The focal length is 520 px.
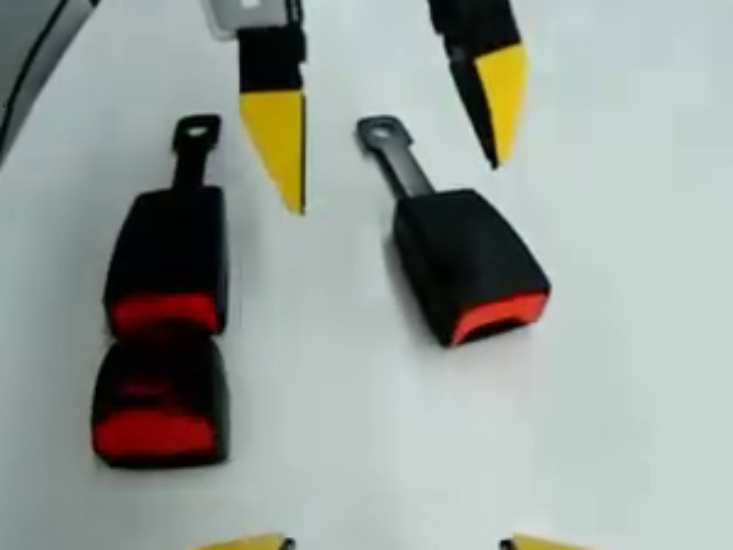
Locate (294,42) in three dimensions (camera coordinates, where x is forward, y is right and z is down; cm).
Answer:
(15.7, -2.4, -7.6)

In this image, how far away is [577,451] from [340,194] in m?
0.17

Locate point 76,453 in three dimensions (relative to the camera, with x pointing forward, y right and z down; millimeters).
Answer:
(177, -118, 70)

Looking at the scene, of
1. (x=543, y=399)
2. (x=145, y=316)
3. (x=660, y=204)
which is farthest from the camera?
(x=660, y=204)

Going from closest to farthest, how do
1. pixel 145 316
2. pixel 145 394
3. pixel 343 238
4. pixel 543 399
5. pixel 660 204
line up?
1. pixel 145 394
2. pixel 145 316
3. pixel 543 399
4. pixel 343 238
5. pixel 660 204

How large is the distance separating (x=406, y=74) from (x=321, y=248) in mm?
173

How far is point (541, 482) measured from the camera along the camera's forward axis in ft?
0.62

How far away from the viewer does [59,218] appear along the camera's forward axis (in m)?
0.25

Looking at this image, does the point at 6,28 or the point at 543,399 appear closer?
the point at 543,399

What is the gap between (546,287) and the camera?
0.21 m

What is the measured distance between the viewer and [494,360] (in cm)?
22.0

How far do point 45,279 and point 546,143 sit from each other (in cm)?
30.7

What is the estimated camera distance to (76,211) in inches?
9.84

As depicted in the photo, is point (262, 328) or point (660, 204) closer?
point (262, 328)

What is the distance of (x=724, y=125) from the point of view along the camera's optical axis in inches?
15.23

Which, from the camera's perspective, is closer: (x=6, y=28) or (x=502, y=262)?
(x=502, y=262)

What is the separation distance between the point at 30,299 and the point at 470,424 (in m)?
0.21

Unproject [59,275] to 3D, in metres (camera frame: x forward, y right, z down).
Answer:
(0.225, -0.153, -0.003)

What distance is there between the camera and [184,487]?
17.6cm

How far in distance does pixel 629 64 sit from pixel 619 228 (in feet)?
0.81

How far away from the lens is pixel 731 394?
22.0 cm

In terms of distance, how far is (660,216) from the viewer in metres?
0.29

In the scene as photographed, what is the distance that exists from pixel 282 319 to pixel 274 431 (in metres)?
0.05
